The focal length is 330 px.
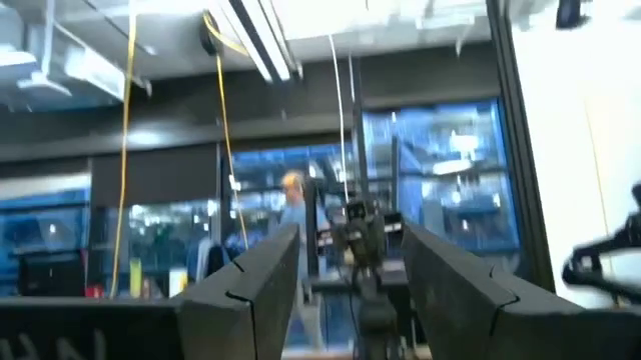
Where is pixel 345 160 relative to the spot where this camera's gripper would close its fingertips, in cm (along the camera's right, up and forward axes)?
(19.6, 23.4, 299.7)

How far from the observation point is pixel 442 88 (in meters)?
3.161

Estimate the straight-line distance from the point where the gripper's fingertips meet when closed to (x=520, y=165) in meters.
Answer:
0.784

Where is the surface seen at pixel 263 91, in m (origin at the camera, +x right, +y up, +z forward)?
(-0.588, 0.905, 3.200)

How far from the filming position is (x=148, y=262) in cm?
301.0

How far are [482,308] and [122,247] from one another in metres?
3.603

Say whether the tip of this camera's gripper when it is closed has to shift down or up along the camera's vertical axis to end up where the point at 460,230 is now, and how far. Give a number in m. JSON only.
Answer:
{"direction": "down", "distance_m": 0.424}

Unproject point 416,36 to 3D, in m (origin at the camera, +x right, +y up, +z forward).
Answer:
(0.865, 1.368, 3.008)

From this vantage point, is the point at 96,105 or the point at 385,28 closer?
the point at 385,28

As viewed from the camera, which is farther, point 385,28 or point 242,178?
point 242,178

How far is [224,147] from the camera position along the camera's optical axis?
3.144 m

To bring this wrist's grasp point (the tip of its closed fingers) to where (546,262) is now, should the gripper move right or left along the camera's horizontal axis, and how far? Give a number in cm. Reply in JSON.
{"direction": "right", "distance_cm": 46.6}

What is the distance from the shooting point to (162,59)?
294.8cm

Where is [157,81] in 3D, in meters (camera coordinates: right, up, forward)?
(-1.675, 1.027, 3.255)

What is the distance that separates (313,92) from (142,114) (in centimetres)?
171.8

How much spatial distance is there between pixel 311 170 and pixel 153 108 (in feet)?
5.590

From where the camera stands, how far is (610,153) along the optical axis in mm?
2013

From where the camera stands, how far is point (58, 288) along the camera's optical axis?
6.877 feet

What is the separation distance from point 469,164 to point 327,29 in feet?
5.905

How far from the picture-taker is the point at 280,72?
2964mm

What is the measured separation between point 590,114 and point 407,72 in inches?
62.15

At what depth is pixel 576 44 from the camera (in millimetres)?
2135

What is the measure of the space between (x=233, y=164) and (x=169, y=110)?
0.859m

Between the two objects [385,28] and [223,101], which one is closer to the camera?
[385,28]

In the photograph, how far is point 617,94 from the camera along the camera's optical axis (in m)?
2.058
